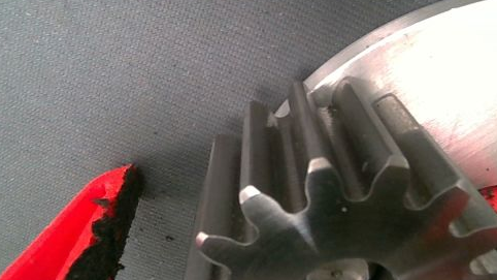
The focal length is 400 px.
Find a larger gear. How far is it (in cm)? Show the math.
Position in the image: (339, 224)
Opposite edges: (200, 205), (487, 205)
Apparent size = 487 - 200 = 287 px
Physical size ≈ 4.7 cm
Depth = focal length * physical size / apparent size = 400 * 4.7 / 287 = 6.6 cm
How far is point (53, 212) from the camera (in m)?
0.101
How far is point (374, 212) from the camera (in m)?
0.061
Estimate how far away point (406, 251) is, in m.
0.064
